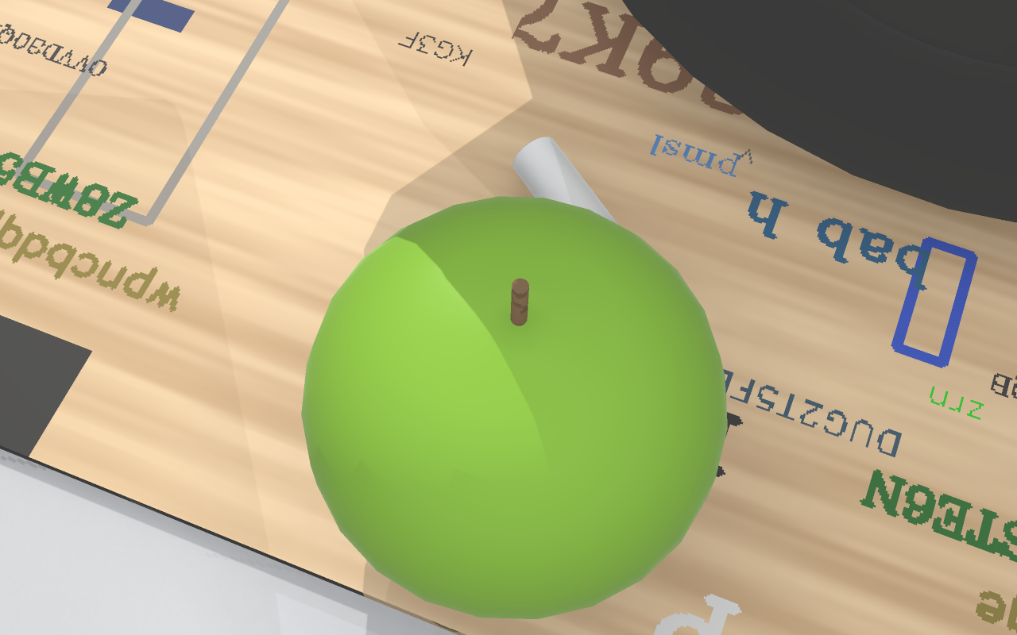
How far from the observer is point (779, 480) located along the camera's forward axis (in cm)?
25.8

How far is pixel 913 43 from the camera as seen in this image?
0.988 feet

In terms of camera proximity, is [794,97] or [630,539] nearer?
[630,539]

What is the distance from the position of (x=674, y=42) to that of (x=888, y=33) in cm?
5.2

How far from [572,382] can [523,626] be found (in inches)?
2.67

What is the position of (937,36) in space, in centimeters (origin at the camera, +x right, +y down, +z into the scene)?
(9.7, -6.4, 30.3)

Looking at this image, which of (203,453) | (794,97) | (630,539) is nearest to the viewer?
(630,539)

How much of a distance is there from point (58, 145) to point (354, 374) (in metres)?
0.123

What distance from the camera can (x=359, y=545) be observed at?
0.216 meters

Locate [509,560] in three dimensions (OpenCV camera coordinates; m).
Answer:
(0.000, 0.036, 0.200)

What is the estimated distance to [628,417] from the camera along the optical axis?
0.650 feet

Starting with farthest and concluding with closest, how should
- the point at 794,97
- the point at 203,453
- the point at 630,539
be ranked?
the point at 794,97
the point at 203,453
the point at 630,539

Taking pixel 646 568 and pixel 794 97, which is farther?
pixel 794 97

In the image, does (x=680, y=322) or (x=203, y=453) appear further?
(x=203, y=453)

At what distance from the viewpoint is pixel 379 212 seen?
284 mm

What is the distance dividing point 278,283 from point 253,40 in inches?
2.51

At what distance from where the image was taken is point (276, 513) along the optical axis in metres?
0.254

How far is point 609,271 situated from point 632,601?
7.2cm

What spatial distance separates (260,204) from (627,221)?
7.8 cm

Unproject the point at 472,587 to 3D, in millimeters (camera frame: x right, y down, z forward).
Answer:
(-6, 42, 206)

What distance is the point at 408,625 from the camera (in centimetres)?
24.7

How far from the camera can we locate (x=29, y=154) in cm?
29.0

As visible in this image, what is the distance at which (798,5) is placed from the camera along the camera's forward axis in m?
0.301
